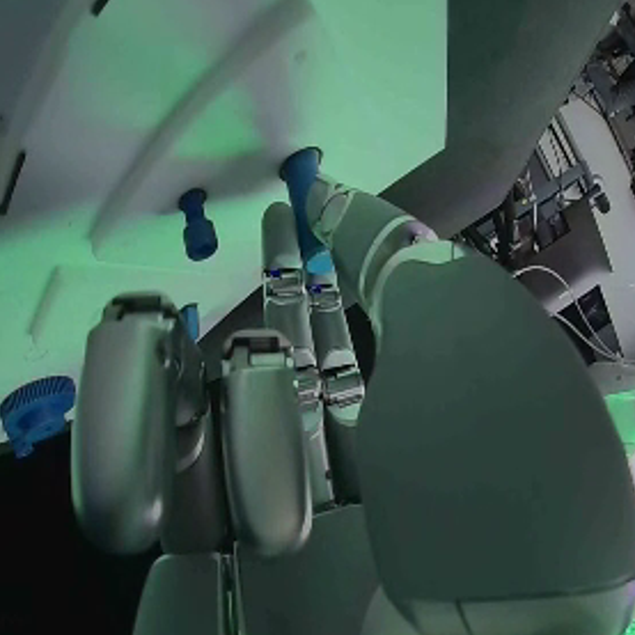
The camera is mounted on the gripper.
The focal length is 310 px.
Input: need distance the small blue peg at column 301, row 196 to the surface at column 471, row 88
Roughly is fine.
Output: around 0.13 meters
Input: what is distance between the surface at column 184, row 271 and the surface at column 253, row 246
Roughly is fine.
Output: around 0.05 meters
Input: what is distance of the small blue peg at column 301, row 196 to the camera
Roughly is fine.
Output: around 0.13 meters
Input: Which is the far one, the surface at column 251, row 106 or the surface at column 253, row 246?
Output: the surface at column 253, row 246
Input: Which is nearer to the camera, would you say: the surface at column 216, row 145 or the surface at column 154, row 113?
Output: the surface at column 154, row 113
